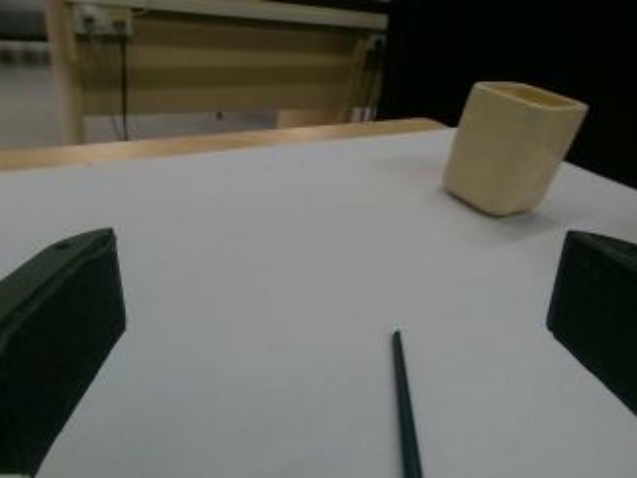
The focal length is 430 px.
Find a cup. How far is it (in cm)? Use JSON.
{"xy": [520, 120], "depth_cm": 37.4}
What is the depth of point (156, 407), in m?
0.201
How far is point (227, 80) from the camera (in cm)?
168.1
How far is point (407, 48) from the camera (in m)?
1.520
